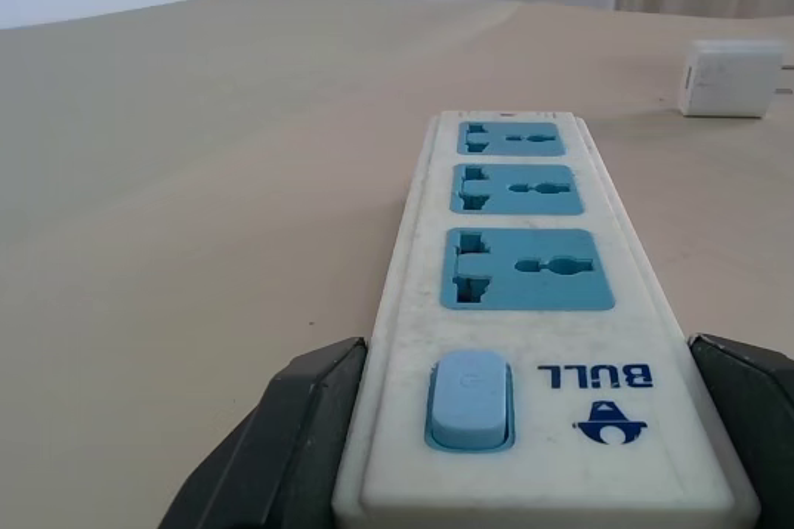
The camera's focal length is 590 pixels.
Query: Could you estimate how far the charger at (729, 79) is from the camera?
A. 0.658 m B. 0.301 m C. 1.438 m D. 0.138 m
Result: B
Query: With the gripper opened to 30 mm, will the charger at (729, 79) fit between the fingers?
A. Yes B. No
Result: B
